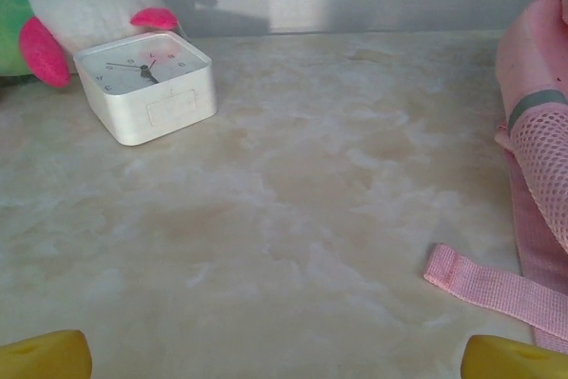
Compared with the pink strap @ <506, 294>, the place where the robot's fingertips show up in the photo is lower.
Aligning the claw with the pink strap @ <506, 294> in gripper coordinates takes 4.5 inches right and 1.7 inches down.
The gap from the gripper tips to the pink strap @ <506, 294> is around 5.7 inches.
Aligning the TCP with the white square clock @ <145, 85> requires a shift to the left.
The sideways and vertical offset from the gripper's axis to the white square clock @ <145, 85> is 3.6 inches left and 1.6 inches up.
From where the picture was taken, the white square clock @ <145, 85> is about 10.4 inches away.
